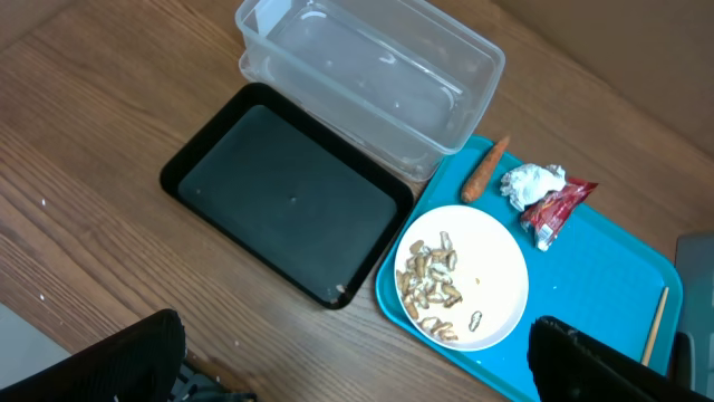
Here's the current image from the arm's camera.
pixel [639, 357] depth value: 509 millimeters
camera depth of pixel [244, 58]: 503 millimeters
distance camera to pixel [254, 57]: 470 millimeters
pixel [523, 235] camera range: 527 millimeters
pixel [421, 275] distance from lens: 467 millimeters
pixel [575, 182] depth value: 531 millimeters
distance from camera to pixel [505, 252]: 497 millimeters
